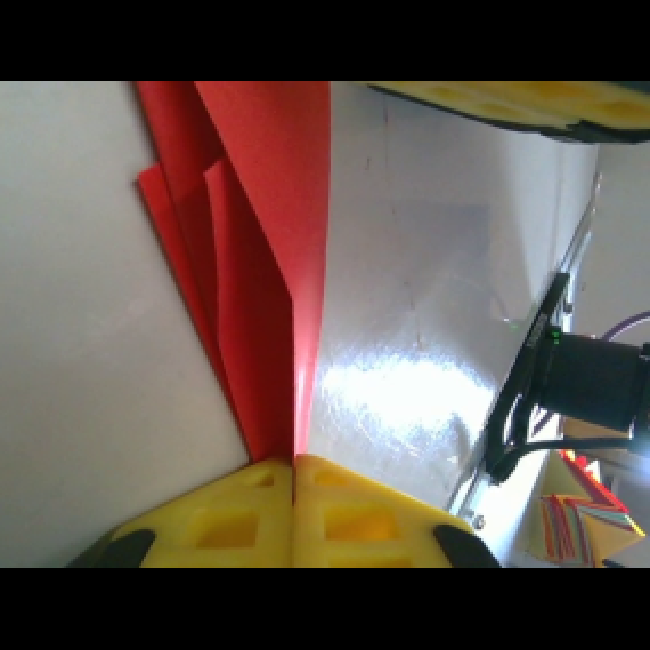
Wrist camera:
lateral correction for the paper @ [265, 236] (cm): left by 0.5
